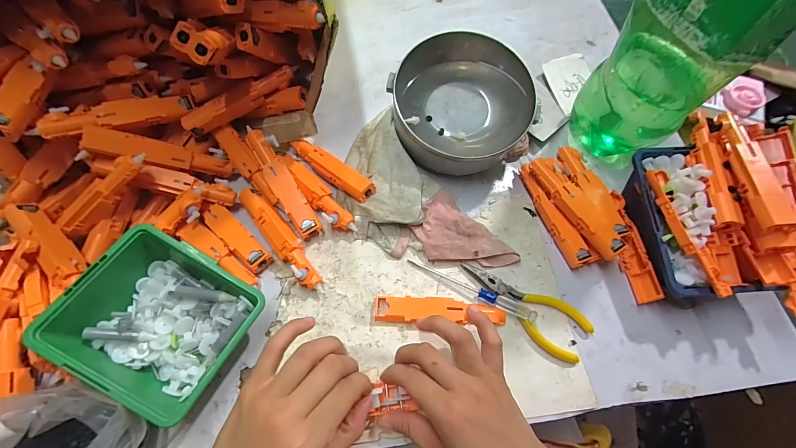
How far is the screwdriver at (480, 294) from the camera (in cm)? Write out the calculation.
Edges: (407, 260), (536, 318)
Physical size across the view ≈ 13.4 cm
Size in the image = √((536 - 407)² + (318 - 260)²) = 141 px
Focal length ≈ 350 px
Distance = focal length · physical size / size in the image = 350 · 13.4 / 141 = 33.3 cm
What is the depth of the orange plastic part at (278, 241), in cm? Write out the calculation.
Edges: (243, 189), (319, 285)
Physical size across the view ≈ 11.9 cm
Size in the image = √((319 - 243)² + (285 - 189)²) = 122 px
Distance = focal length · physical size / size in the image = 350 · 11.9 / 122 = 34.1 cm
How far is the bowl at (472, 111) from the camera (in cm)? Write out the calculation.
Edges: (391, 104), (539, 104)
Physical size across the view ≈ 16.1 cm
Size in the image = 539 - 391 = 148 px
Distance = focal length · physical size / size in the image = 350 · 16.1 / 148 = 38.1 cm
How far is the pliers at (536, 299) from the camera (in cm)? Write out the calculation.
Edges: (460, 263), (578, 361)
Physical size across the view ≈ 14.5 cm
Size in the image = √((578 - 460)² + (361 - 263)²) = 153 px
Distance = focal length · physical size / size in the image = 350 · 14.5 / 153 = 33.2 cm
